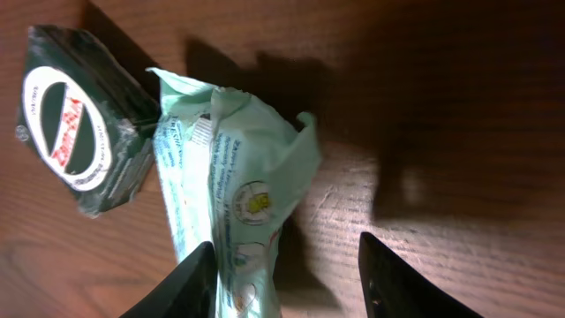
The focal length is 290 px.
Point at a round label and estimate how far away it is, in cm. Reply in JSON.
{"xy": [56, 144], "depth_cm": 13.2}
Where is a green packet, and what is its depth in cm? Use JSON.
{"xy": [238, 162], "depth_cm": 8.0}
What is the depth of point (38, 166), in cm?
19.4
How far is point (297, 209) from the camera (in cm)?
11.7
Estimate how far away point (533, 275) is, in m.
0.088
